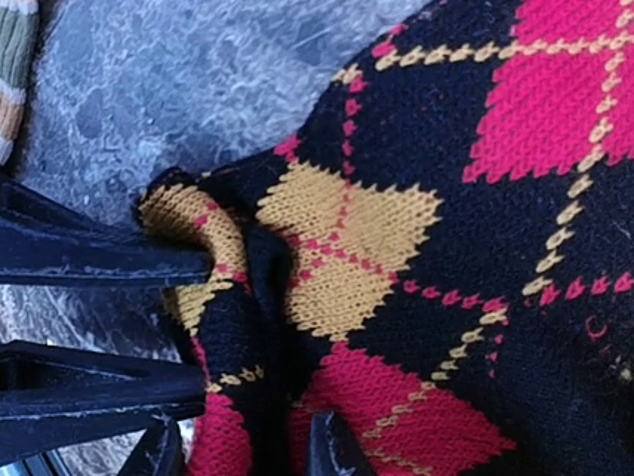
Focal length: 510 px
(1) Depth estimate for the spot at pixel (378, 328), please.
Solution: approx. 8.6 centimeters
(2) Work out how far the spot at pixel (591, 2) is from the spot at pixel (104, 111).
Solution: approx. 13.0 centimeters
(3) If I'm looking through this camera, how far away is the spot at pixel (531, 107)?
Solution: approx. 6.8 centimeters
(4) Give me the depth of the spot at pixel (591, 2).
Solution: approx. 6.1 centimeters
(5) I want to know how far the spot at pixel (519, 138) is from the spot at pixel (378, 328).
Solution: approx. 3.9 centimeters
